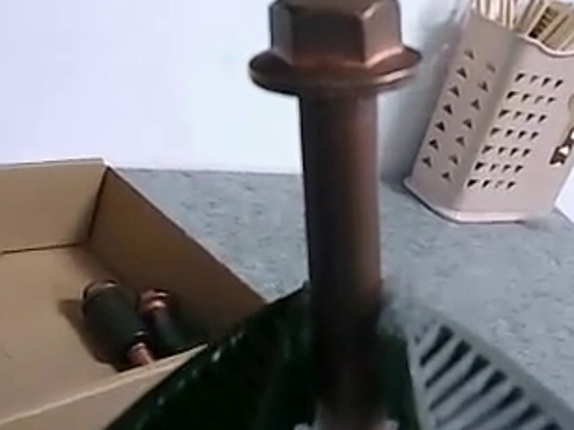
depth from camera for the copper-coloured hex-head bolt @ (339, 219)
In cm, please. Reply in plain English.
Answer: The depth of the copper-coloured hex-head bolt @ (339, 219) is 11.3 centimeters.
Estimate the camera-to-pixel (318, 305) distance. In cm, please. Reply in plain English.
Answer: The camera is separated from pixel (318, 305) by 11.9 centimeters.
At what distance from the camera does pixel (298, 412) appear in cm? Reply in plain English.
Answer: Relative to the camera, pixel (298, 412) sits at a depth of 11.7 centimeters.
